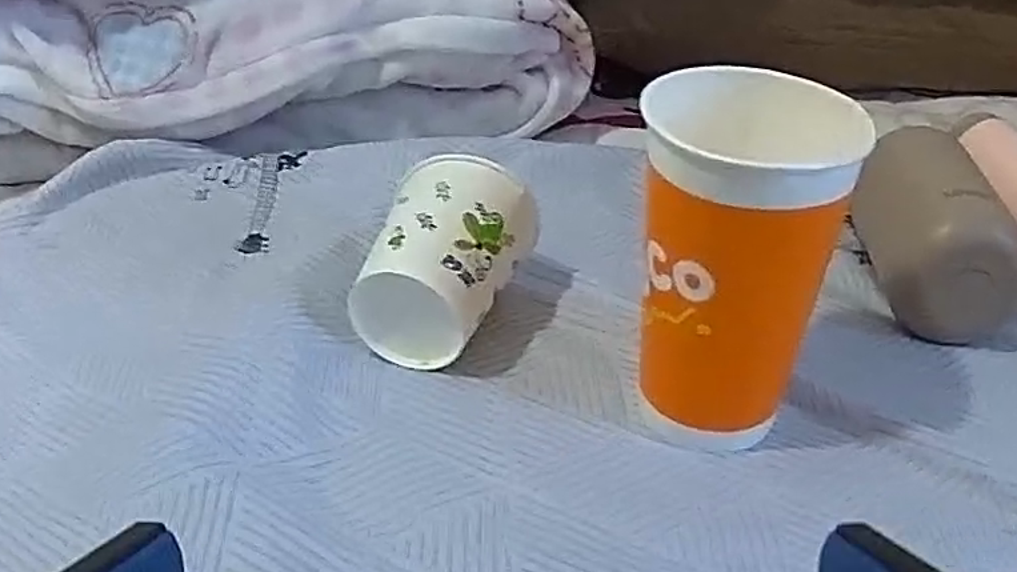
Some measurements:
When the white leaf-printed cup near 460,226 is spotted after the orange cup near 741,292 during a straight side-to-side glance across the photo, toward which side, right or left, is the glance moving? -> left
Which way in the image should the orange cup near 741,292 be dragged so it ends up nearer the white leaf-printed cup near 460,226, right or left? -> left
